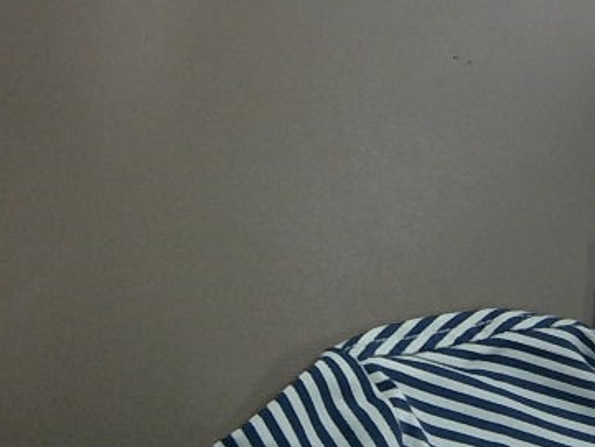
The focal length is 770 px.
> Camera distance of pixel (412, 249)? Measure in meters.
0.274 m
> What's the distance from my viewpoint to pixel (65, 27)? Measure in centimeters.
26.3 cm
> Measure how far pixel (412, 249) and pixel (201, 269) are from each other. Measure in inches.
3.1 in
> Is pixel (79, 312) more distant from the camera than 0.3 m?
no
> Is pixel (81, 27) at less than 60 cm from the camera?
yes
